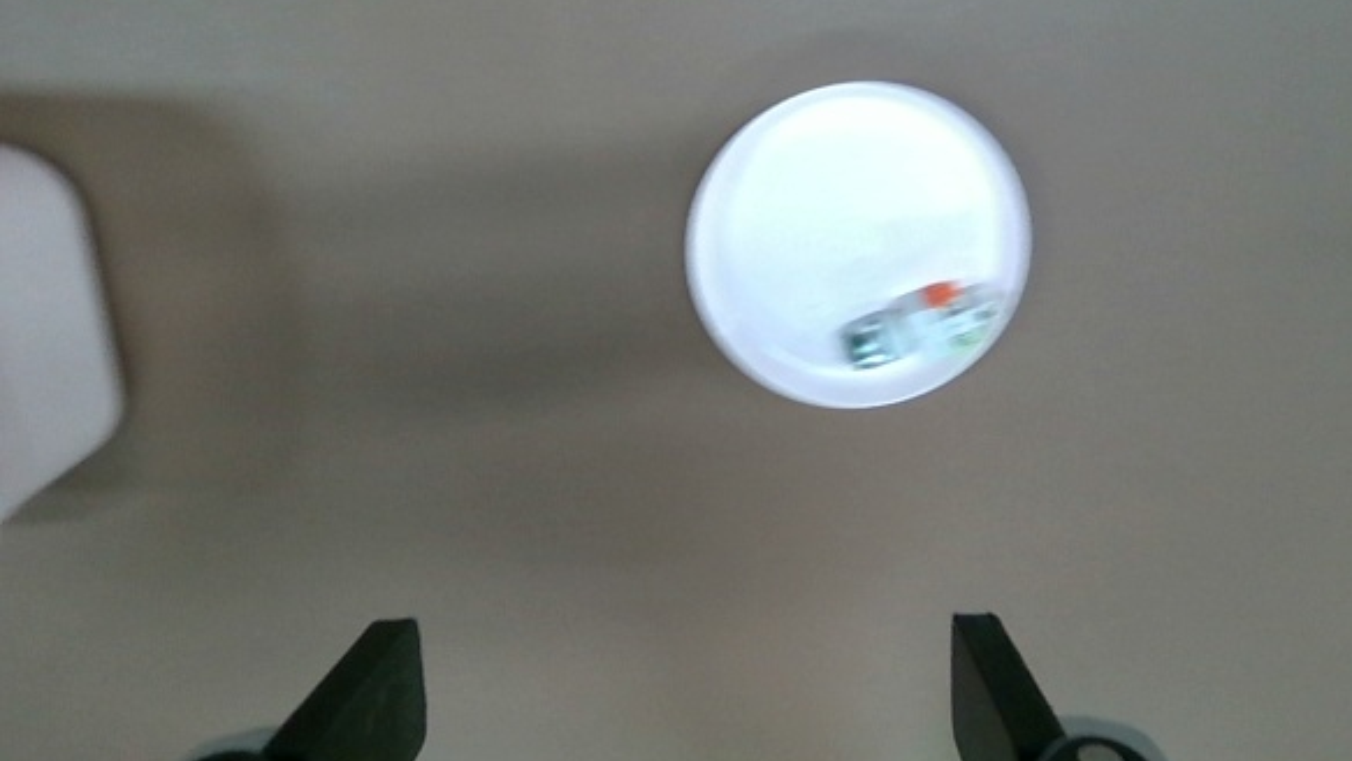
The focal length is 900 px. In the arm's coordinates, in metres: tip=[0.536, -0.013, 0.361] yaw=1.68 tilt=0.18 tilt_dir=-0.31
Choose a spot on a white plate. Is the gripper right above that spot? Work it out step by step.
White plate: pixel (801, 209)
Where the gripper would land: (768, 233)
Offset right in the image ≈ 0.019 m
Offset up in the image ≈ 0.013 m
Image right, in the arm's axes = (cos(yaw), sin(yaw)) = (cos(1.68), sin(1.68)) = (-0.109, 0.994)
Image up, in the arm's axes = (-sin(yaw), cos(yaw)) = (-0.994, -0.109)
Move = offset right · image right + offset up · image up = 0.019 · (-0.109, 0.994) + 0.013 · (-0.994, -0.109) = (-0.015, 0.017) m
New position = tip + move = (0.536, -0.013) + (-0.015, 0.017) = (0.521, 0.004) m
Length of the move = √((-0.015)² + 0.017²) = 0.023 m
Lined up (within 0.02 m)? 0.023 ≥ 0.02, so no
